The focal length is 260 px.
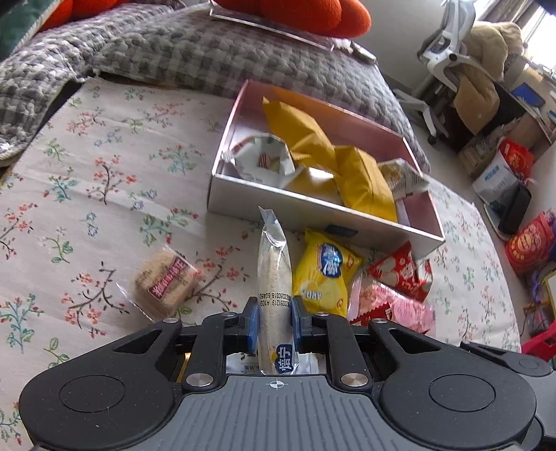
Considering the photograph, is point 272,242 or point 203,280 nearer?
point 272,242

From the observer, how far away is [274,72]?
329 millimetres

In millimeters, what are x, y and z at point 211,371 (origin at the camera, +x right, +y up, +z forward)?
(-18, -39, 61)

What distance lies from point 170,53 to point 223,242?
28.9cm

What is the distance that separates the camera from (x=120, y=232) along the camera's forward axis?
0.618 ft

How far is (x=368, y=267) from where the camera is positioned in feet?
0.82

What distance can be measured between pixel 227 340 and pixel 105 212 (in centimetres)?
17.4

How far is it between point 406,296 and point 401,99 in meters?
1.88

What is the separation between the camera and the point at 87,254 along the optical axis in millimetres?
167

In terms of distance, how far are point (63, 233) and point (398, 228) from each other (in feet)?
0.98

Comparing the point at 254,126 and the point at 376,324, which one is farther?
the point at 254,126

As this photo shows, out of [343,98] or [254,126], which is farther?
[343,98]

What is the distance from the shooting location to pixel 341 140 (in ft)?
1.20

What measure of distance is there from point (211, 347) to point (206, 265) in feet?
0.44

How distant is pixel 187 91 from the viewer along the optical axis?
32.6 centimetres

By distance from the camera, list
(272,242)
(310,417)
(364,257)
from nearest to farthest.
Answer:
(310,417) → (272,242) → (364,257)

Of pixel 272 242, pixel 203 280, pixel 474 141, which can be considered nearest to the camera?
pixel 272 242

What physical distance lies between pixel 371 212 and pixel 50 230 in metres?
0.30

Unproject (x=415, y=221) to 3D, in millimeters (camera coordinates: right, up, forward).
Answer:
(173, 6, 301)

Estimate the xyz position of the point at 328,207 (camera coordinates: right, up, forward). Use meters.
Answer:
(0.042, 0.015, 0.217)

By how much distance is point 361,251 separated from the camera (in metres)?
0.26

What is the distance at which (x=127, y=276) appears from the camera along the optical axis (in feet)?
0.56

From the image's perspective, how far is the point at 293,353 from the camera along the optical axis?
0.397ft
